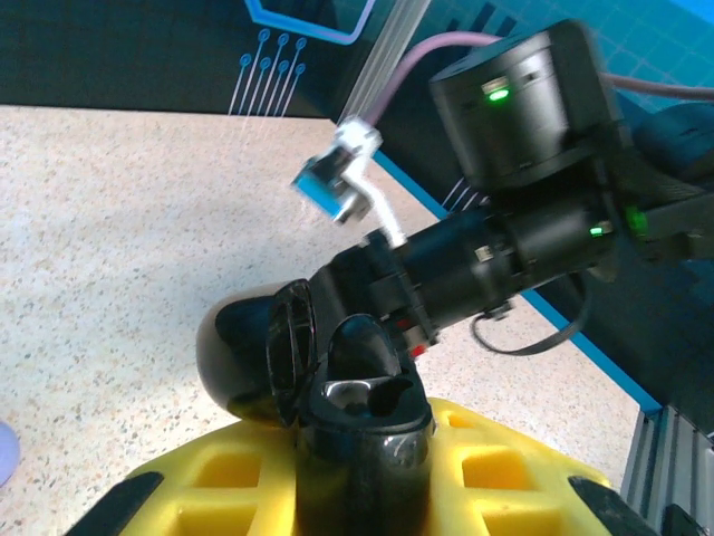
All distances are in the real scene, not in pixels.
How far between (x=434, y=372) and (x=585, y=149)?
31.1 centimetres

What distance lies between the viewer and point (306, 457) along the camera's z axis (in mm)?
61

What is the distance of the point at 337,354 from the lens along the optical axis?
7.1 cm

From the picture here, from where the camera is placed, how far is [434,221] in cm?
73.1

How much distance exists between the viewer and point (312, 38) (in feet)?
2.222

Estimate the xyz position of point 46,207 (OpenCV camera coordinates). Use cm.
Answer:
(-27.6, -5.3, 38.2)

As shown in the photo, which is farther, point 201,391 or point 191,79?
point 191,79

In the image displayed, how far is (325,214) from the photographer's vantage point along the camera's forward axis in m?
0.586

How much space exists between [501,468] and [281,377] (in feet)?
0.121

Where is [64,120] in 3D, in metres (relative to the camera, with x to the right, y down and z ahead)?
(-0.325, -0.163, 0.476)

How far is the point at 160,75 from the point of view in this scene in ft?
1.802

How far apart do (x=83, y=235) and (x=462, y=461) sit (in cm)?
40.9

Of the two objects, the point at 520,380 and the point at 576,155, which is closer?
the point at 576,155

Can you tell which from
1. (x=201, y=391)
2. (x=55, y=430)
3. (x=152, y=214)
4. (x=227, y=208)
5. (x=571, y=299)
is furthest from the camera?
(x=571, y=299)

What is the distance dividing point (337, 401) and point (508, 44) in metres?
0.188

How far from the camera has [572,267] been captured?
0.227 m

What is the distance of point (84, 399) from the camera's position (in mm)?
285
